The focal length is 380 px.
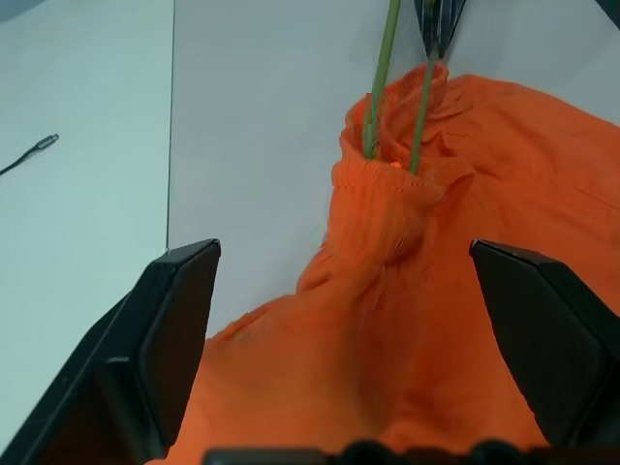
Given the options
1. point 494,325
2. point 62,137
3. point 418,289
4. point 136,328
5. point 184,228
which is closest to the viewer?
point 136,328

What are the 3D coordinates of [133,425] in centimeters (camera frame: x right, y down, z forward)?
(-3.0, 3.2, 6.4)

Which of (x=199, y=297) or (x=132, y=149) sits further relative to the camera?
(x=132, y=149)

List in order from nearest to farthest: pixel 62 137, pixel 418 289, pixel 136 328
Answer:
pixel 136 328 < pixel 418 289 < pixel 62 137

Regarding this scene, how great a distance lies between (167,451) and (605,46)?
1.105 ft

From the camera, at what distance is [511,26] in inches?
11.27

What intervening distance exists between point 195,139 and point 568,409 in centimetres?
35.8

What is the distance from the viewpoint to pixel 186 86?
40.5 centimetres

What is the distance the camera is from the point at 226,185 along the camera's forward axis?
32.7 centimetres

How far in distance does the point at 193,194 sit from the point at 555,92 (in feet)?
0.945

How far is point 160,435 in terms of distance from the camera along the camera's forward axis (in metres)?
0.068

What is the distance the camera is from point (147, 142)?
39.1 centimetres

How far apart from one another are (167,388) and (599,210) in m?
0.241

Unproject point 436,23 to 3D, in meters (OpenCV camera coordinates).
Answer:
(0.099, -0.165, 0.294)

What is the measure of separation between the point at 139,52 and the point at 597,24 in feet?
1.524

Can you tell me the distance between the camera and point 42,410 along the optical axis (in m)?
0.054

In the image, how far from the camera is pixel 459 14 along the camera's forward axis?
0.980 feet

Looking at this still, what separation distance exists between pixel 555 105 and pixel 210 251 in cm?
24.3

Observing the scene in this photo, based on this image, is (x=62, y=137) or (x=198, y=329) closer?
(x=198, y=329)

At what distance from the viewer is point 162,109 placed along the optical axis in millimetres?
404

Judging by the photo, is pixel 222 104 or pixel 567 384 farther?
pixel 222 104

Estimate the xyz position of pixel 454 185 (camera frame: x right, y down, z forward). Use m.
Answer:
(0.092, -0.031, 0.241)

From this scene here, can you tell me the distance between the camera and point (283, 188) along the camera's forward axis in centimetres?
30.2
